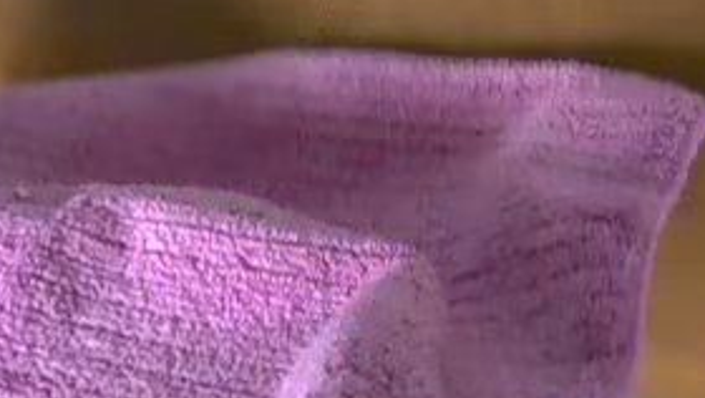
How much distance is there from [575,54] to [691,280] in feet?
0.273

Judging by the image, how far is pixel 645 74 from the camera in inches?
10.87

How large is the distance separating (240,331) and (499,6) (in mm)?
171

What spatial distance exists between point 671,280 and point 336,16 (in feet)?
0.495

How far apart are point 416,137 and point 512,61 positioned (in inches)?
1.68

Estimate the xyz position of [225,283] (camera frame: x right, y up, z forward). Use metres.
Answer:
(-0.029, -0.019, 0.180)

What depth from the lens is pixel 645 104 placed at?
0.852 ft

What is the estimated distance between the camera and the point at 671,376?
260 mm

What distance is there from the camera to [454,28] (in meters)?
0.299

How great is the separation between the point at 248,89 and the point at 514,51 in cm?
9.4

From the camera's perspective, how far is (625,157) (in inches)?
9.80

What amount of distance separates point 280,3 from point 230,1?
2.2 centimetres

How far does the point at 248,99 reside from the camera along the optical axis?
293 mm

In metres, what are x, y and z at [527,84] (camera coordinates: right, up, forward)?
(0.056, 0.037, 0.276)

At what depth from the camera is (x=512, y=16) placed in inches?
11.55

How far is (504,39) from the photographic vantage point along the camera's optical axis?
0.293 metres

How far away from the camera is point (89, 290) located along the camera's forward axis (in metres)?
0.184

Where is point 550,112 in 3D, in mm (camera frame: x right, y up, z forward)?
(62, 27, 267)
